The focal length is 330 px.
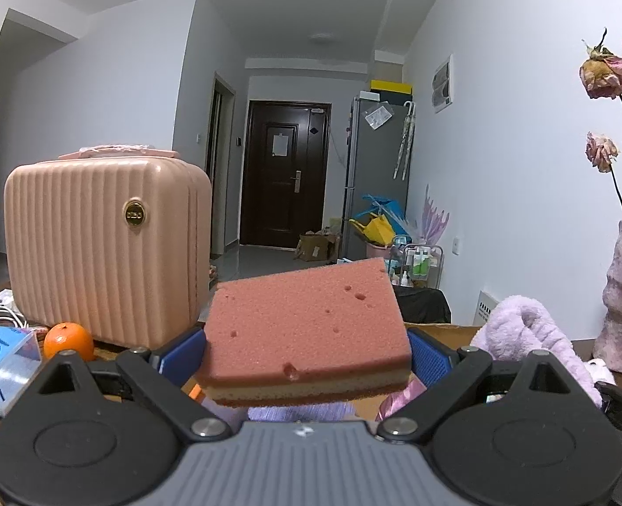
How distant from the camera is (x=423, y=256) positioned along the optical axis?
178.7 centimetres

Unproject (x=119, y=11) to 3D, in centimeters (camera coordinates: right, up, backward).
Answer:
(-182.1, 231.6, -209.3)

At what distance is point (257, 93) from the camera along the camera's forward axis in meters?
4.322

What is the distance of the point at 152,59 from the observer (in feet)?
7.240

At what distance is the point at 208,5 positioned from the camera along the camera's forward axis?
2.360m

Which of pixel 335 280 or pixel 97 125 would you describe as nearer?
pixel 335 280

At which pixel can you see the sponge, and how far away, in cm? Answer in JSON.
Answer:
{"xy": [305, 330], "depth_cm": 14.0}

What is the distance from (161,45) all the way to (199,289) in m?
2.776

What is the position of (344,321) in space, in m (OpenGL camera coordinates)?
(0.015, -0.030, -0.142)

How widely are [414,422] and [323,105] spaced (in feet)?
15.751

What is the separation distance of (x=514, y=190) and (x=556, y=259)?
15.54 inches

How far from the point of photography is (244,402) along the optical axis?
0.450 feet

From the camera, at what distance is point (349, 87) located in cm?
424.0

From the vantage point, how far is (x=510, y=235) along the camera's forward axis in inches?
44.56

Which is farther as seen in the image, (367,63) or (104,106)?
(367,63)

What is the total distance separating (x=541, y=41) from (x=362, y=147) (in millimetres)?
2053

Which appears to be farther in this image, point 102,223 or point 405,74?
point 405,74

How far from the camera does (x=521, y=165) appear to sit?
1.046 metres
